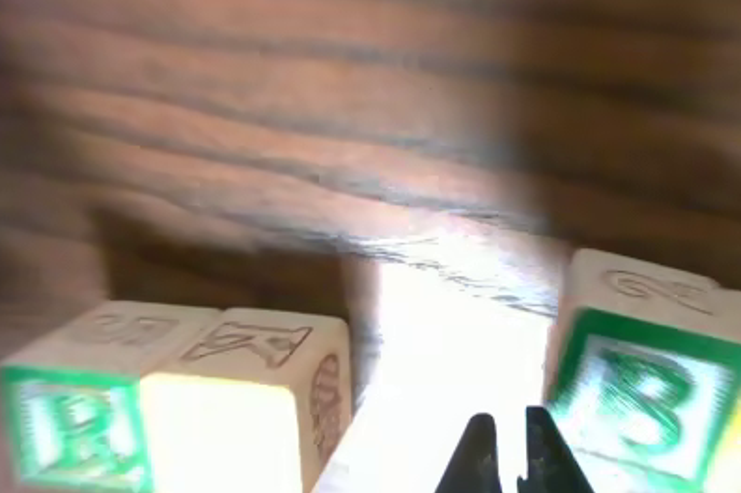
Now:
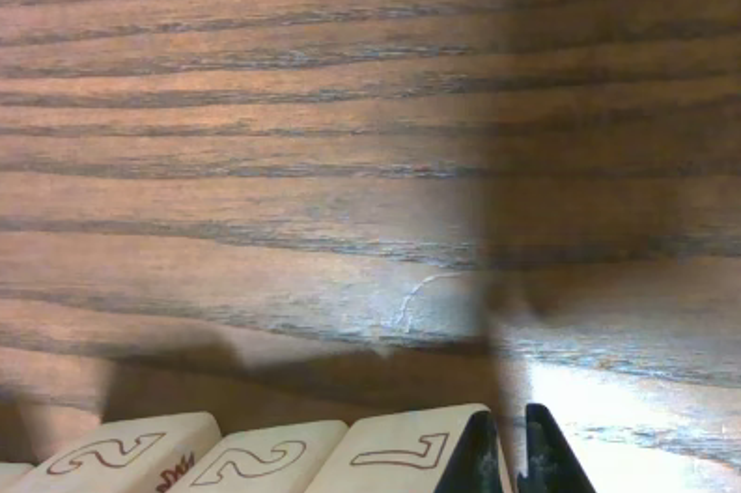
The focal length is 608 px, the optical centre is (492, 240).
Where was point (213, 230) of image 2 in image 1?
[619, 89]
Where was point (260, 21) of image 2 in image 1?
out of view
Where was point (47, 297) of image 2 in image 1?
[403, 144]
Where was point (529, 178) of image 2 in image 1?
out of view
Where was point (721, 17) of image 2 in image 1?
out of view
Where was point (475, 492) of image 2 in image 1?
on the gripper
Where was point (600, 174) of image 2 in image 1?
out of view
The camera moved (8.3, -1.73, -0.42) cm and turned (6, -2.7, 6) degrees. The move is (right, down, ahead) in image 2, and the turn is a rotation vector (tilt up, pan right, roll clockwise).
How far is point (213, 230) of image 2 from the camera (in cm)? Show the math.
In image 1: (619, 89)
Lens distortion: small
Without the rotation = (619, 89) rotated by (-6, 2.7, -6) degrees = (633, 140)
Disparity in x = 633 - 213 = 420 px
Pixels from centre = 633 - 492 = 141 px
Depth = (focal length · move right - pixels from centre · move ahead) / disparity = (608 · 8.3 - 141 · (-0.42)) / 420 = (5046.4 - (-59.22)) / 420 = 5105.62 / 420 = 12.2 cm
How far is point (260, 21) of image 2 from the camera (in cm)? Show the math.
In image 1: out of view, so can't triangulate
Estimated depth ≈ 11.1 cm
